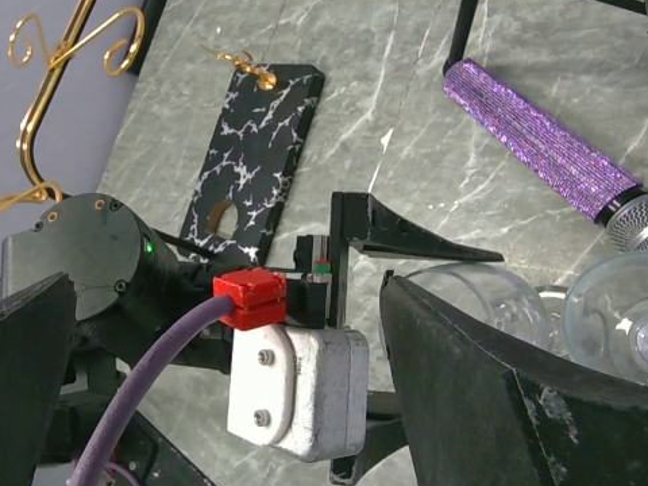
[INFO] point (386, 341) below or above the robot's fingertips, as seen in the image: below
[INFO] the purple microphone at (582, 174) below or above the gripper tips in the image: above
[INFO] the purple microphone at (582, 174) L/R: right
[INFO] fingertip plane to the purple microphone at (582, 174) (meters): 0.194
